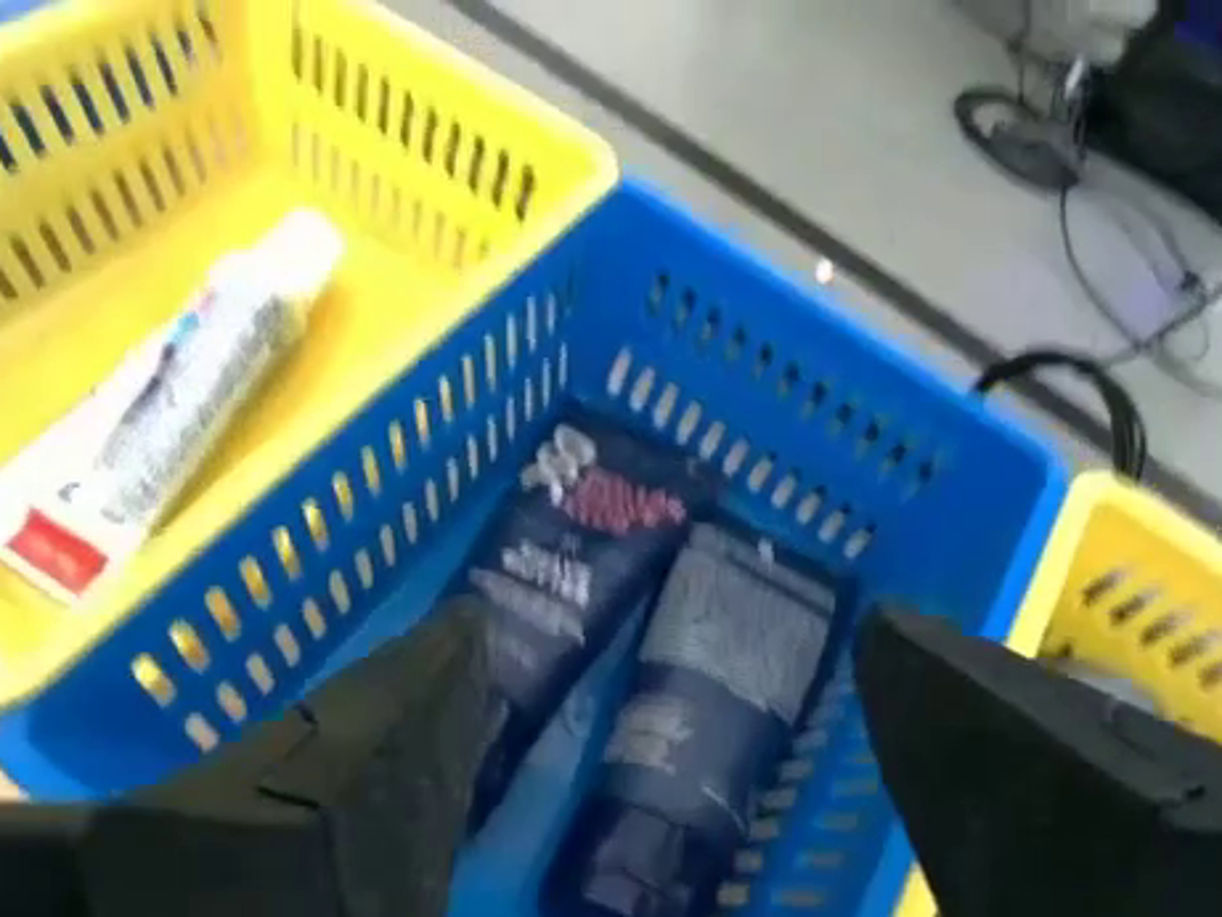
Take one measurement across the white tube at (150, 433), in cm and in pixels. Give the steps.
Physical size ~ 9.3 cm
Endpoints: (6, 561), (334, 271)
Apparent size = sqrt((334 - 6)**2 + (561 - 271)**2) = 438 px
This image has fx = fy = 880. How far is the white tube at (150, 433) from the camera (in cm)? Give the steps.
Distance from the camera = focal length * physical size / apparent size = 880 * 9.3 / 438 = 18.7 cm
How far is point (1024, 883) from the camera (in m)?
0.073
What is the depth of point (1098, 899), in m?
0.064
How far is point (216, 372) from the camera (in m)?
0.184
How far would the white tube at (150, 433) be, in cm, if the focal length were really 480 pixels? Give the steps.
Distance from the camera = focal length * physical size / apparent size = 480 * 9.3 / 438 = 10.2 cm
